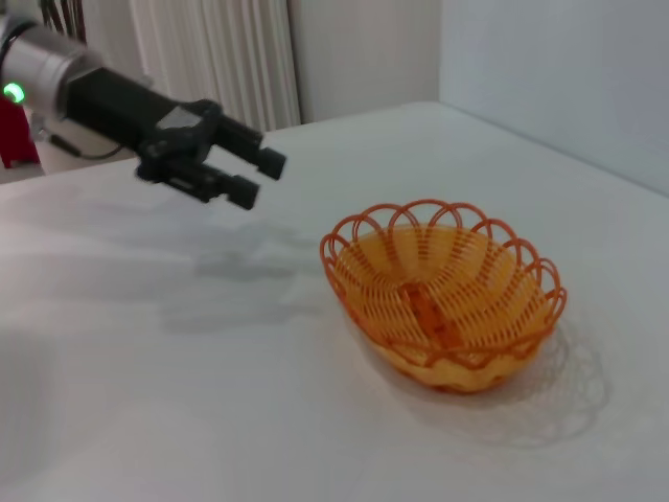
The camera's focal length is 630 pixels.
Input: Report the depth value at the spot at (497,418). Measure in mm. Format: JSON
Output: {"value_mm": 324}
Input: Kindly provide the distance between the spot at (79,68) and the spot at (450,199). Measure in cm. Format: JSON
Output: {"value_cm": 31.8}
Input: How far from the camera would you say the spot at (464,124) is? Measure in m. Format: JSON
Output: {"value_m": 0.758}
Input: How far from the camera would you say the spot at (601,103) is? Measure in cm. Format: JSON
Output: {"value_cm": 58.6}
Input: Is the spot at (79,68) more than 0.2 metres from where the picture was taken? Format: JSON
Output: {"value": true}
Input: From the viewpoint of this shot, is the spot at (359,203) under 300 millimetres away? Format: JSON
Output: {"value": false}
